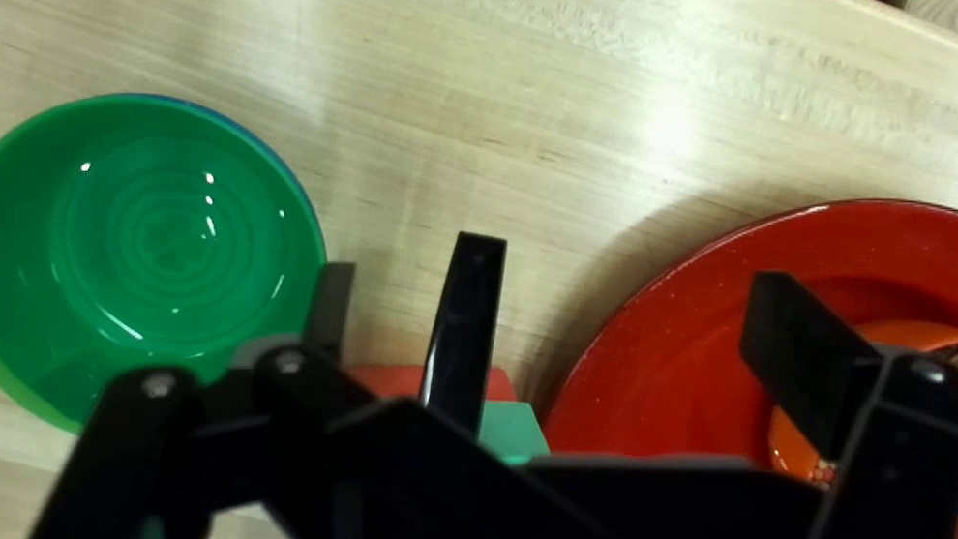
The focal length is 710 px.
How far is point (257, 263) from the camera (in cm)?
27.1
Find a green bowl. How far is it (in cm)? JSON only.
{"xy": [136, 242], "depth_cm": 27.0}
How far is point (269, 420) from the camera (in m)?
0.108
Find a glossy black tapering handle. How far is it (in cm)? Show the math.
Position in the image: (464, 332)
Edges: (433, 326), (493, 337)
Size in the image = sqrt((493 - 433)^2 + (337 - 326)^2) = 61 px
Actual size ≈ 1.9 cm
Distance = focal length * actual size / size in the image = 710 * 1.9 / 61 = 22.1 cm
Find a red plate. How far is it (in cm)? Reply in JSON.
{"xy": [898, 259], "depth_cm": 28.6}
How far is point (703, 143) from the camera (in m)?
0.287
